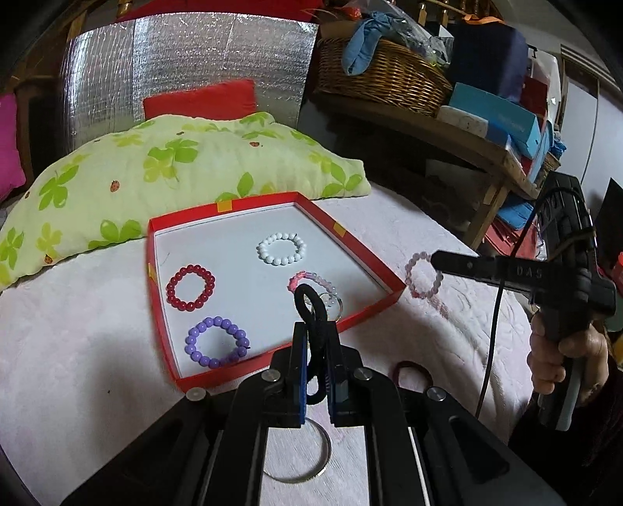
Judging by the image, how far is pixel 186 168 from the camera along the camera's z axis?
0.323 meters

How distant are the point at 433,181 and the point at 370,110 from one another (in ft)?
1.226

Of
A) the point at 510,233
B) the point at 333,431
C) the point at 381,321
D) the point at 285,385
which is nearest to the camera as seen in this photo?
the point at 285,385

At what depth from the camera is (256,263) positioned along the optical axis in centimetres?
29.7

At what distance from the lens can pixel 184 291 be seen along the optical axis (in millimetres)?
241

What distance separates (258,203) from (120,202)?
235mm

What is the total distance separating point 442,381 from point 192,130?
25.85 inches

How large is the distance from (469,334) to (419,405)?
277 mm

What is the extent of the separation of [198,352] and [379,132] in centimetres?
111.4

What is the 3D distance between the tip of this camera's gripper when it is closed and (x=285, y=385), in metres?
0.058

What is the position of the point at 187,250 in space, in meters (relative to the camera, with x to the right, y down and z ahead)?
(-0.167, -0.022, 0.292)

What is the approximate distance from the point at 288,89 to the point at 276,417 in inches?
40.49

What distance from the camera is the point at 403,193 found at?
903 mm

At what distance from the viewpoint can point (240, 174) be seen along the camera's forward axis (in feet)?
1.201

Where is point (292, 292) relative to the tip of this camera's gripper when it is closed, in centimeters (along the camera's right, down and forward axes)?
(-2.1, -0.6, 13.8)

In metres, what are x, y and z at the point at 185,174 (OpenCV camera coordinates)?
(-0.201, -0.148, 0.322)

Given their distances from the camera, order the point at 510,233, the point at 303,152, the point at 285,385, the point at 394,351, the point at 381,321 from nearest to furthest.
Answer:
the point at 285,385 → the point at 394,351 → the point at 381,321 → the point at 303,152 → the point at 510,233

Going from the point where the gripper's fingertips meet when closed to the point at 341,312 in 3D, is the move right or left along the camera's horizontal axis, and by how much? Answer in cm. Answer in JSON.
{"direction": "right", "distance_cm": 3.4}

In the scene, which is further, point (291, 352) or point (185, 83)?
point (185, 83)

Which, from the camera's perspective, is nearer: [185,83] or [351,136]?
[185,83]

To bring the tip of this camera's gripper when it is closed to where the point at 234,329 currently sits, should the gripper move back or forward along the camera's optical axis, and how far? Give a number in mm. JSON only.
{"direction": "forward", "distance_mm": 82}

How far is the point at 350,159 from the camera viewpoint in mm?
530

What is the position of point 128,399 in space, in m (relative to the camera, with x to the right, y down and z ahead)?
(-0.163, 0.118, 0.141)

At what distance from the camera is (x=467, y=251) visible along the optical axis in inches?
18.54

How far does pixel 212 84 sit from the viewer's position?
627 mm

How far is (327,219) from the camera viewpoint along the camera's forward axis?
1.224 feet

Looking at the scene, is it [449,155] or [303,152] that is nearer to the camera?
[303,152]
